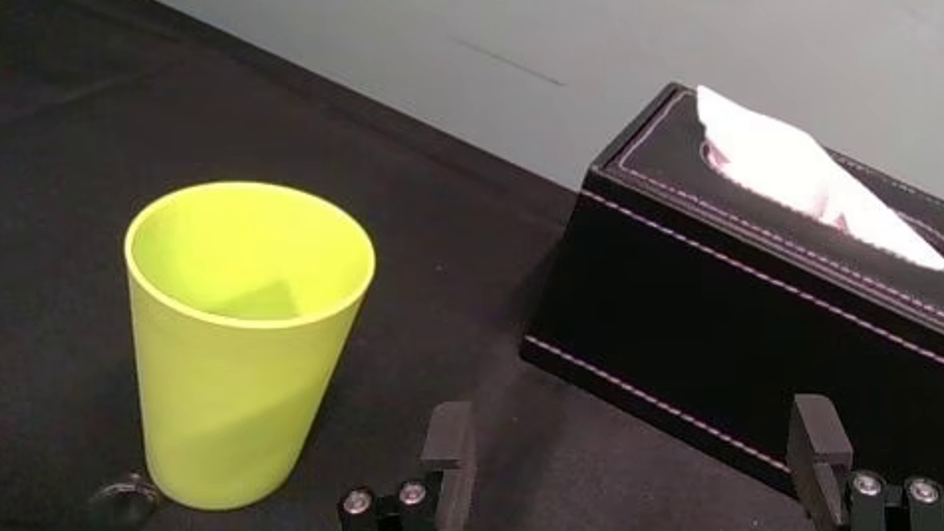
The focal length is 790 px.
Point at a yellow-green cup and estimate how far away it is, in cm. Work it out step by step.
Position in the image: (249, 273)
Edges: (242, 184), (273, 489)
Apparent size = √((273 - 242)² + (489 - 184)²) = 307 px
True size ≈ 9.2 cm
Depth = focal length · true size / apparent size = 790 · 9.2 / 307 = 23.7 cm
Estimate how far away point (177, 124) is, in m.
0.40
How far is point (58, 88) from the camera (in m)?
0.39
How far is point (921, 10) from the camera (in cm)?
59.3
